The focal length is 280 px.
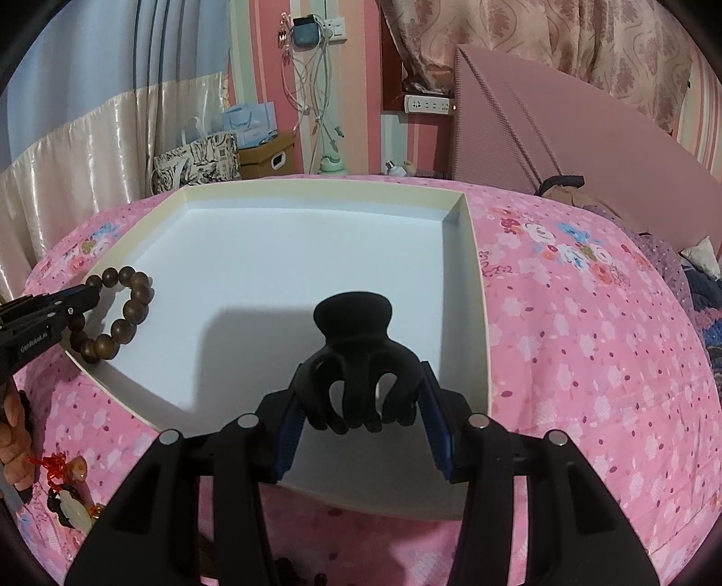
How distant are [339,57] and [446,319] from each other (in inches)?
36.10

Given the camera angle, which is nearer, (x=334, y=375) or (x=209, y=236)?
(x=334, y=375)

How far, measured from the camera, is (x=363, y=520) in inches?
3.53

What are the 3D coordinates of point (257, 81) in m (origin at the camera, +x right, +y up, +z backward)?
(-0.365, 0.752, -0.706)

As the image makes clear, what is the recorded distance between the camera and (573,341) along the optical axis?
0.455 ft

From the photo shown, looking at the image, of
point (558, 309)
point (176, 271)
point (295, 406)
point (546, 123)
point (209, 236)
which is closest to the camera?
point (295, 406)

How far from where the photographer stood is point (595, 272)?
7.34 inches

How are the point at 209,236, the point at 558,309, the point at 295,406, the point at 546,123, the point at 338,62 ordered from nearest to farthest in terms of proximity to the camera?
the point at 295,406 < the point at 558,309 < the point at 209,236 < the point at 546,123 < the point at 338,62

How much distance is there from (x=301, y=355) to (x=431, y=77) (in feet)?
3.041

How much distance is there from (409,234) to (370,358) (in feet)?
0.514

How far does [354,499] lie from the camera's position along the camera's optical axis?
0.097 metres

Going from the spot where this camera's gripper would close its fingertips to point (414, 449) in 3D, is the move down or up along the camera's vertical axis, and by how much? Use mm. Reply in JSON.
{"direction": "down", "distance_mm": 34}

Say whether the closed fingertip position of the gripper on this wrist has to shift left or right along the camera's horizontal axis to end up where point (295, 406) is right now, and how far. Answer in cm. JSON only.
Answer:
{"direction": "left", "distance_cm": 2.3}

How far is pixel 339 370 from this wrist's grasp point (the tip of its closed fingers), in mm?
31

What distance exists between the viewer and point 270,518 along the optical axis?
0.291 ft

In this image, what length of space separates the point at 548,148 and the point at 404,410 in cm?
93.9

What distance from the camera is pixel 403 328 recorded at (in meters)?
0.164

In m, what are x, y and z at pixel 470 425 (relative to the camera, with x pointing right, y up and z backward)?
(0.031, -0.037, -0.070)

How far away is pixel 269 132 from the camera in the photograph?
778mm

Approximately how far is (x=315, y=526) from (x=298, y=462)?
0.033 m

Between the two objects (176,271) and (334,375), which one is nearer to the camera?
(334,375)

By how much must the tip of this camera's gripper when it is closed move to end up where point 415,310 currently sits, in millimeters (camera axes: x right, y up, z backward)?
(32, 27, -44)

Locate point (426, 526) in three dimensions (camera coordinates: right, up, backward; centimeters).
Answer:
(2.7, -9.8, -8.6)

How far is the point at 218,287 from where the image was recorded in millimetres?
193

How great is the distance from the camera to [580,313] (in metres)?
0.154

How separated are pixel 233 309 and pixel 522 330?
0.189 meters
